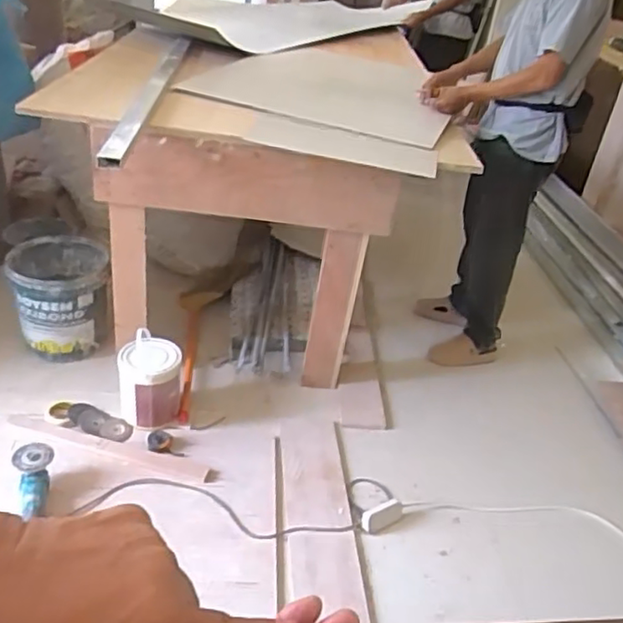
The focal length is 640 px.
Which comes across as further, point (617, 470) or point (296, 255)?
point (296, 255)

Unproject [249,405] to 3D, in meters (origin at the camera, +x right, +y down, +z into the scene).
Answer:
(-0.199, 0.305, 2.061)

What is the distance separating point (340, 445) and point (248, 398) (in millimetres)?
339

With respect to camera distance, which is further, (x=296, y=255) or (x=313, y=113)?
(x=296, y=255)

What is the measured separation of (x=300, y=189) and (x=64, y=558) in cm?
155.3

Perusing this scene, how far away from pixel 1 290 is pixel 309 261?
1239 mm

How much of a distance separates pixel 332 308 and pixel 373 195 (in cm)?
48.4

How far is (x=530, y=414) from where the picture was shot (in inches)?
89.02

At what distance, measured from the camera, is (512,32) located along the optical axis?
1.99 m

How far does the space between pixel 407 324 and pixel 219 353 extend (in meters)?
0.83

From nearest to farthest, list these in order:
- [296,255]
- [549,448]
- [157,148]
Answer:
[157,148], [549,448], [296,255]

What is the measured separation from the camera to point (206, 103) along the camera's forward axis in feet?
6.51

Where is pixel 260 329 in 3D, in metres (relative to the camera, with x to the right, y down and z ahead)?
(-0.189, 0.066, 2.331)

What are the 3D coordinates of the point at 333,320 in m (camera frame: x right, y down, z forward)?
(0.074, 0.029, 2.129)

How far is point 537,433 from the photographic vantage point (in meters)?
2.20

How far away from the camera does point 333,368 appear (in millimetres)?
2181

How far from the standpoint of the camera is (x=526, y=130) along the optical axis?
2.02m

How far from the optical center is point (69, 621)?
261 millimetres

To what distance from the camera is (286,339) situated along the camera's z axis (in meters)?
2.34

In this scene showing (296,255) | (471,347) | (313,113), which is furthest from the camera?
(296,255)

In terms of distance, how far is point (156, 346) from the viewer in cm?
189.9

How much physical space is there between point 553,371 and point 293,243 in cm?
121.2

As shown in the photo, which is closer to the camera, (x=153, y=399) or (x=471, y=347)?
(x=153, y=399)
